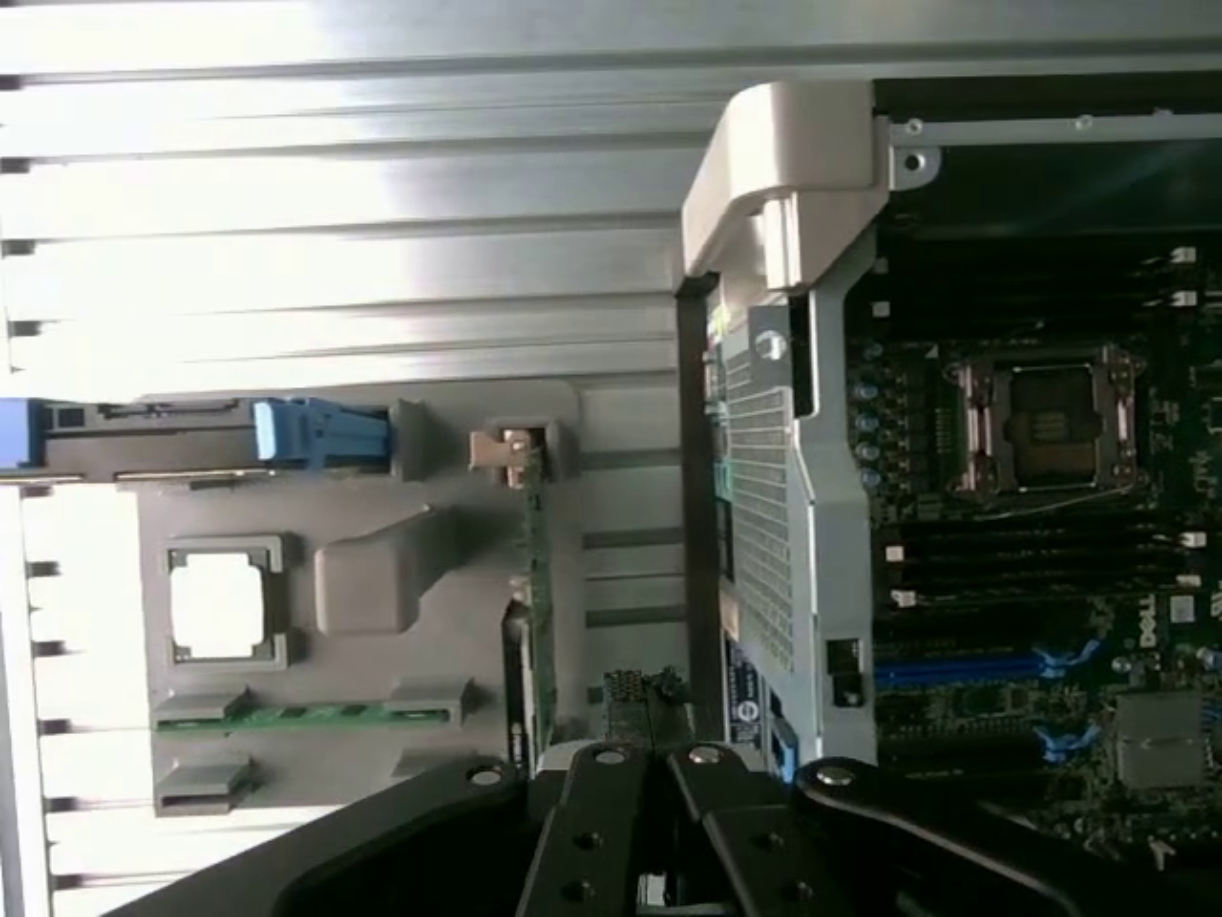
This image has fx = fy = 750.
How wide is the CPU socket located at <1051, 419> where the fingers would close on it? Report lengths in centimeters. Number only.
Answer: 8.6
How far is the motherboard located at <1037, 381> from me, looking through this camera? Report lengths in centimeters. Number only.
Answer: 36.3
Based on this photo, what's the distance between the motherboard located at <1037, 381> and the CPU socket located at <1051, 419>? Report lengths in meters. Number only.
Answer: 0.020
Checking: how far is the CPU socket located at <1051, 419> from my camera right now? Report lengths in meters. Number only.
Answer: 0.364
